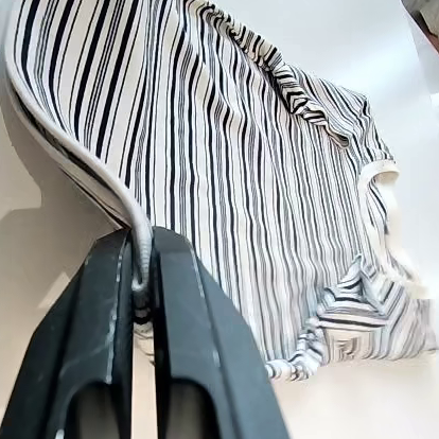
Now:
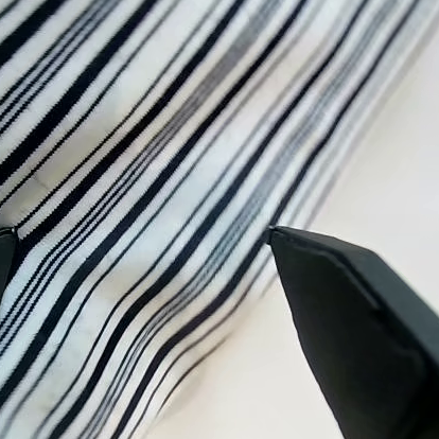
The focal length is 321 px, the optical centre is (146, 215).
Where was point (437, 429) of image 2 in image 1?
on the gripper
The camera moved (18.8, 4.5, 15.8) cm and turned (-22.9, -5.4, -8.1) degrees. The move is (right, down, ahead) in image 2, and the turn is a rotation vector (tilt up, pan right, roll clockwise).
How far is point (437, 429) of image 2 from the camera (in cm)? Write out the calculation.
In image 1: it moves with the camera, so can't triangulate
Estimated depth ≈ 4.8 cm
